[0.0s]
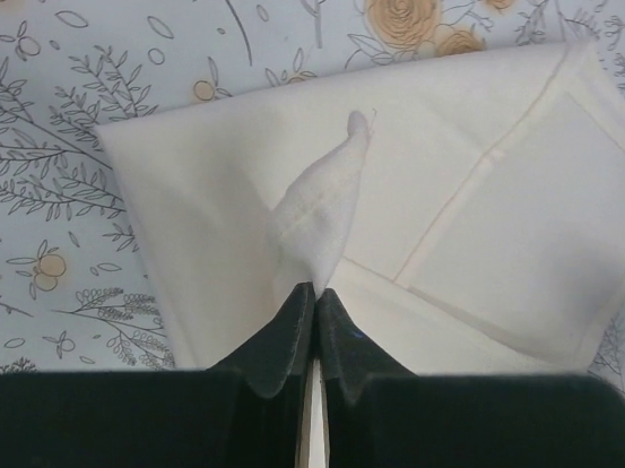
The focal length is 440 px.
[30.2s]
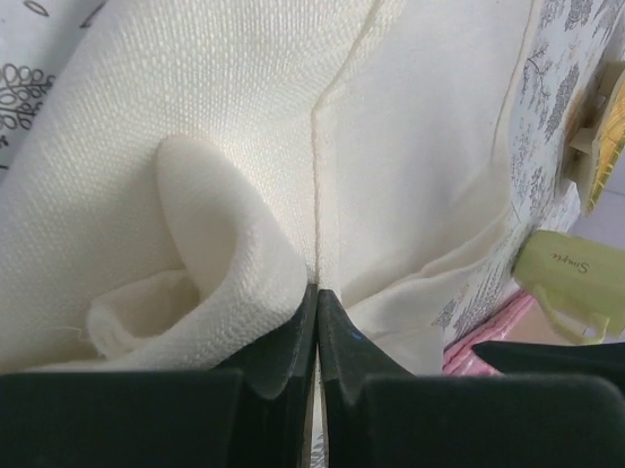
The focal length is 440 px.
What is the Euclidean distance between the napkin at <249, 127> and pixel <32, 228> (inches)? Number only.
2
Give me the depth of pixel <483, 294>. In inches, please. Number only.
16
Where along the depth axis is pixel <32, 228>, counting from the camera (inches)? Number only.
3
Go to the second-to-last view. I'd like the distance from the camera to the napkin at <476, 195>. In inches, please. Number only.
9
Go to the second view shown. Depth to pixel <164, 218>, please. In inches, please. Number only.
4
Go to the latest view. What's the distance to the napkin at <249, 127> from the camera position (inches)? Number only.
4
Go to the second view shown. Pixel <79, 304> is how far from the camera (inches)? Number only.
3
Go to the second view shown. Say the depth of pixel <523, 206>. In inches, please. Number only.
15
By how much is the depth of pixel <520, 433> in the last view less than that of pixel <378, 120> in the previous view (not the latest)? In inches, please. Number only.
7
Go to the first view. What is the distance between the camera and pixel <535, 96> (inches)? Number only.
9
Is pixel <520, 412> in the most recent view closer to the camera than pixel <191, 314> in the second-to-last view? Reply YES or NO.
YES
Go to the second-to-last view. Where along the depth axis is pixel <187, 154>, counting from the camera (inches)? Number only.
7
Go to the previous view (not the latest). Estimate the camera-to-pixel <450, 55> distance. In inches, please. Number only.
9
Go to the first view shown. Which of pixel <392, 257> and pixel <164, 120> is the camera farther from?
pixel <392, 257>
